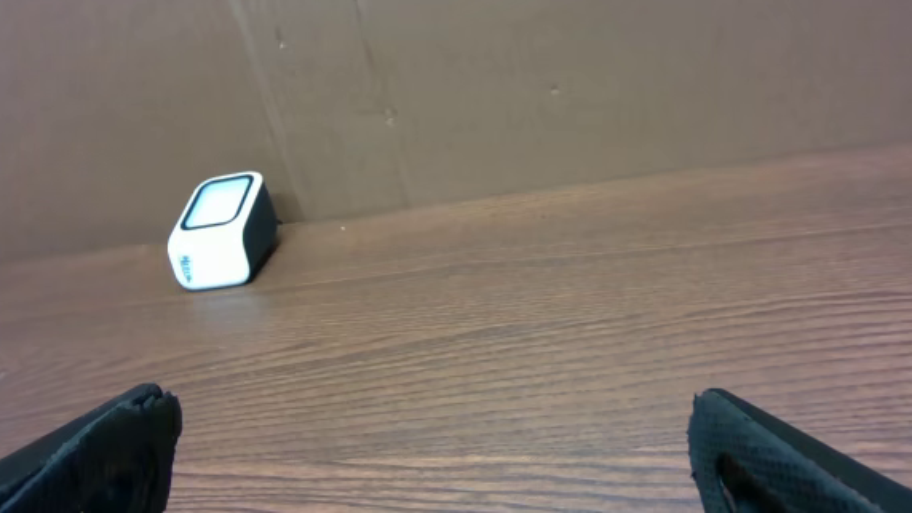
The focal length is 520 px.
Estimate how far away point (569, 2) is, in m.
0.53
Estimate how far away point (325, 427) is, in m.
0.35
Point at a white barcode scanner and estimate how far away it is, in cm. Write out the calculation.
Location: (222, 238)
Edge pixels: (167, 245), (274, 219)
Size in the image = √((274 − 167)² + (245 − 219)²) = 110 px
Actual size ≈ 11.9 cm
Distance from the camera = focal length × actual size ÷ size in the image = 520 × 11.9 ÷ 110 = 56.3 cm
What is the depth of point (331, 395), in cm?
37.6
